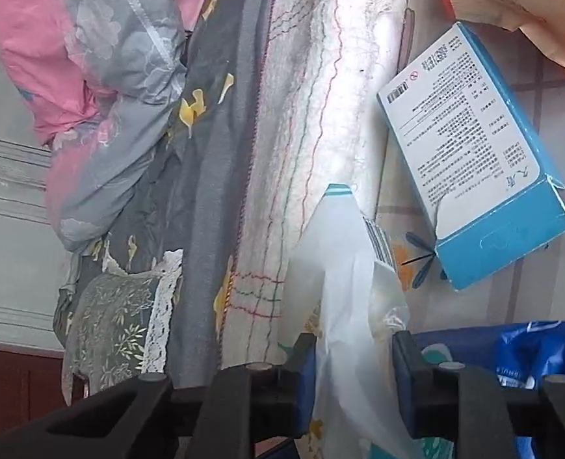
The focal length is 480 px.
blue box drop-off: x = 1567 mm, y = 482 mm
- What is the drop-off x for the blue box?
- The drop-off x for the blue box is 1567 mm.
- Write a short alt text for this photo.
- A black gripper closes around a white plastic packet near a blue and white box and a striped cloth.
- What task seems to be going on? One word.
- Grasping
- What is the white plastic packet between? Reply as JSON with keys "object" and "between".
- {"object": "white plastic packet", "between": "black gripper fingers"}
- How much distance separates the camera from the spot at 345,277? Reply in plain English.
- Somewhere near 12.9 cm.
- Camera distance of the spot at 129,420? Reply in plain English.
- Maybe 7.6 cm.
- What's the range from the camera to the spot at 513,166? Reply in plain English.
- It's roughly 19.9 cm from the lens.
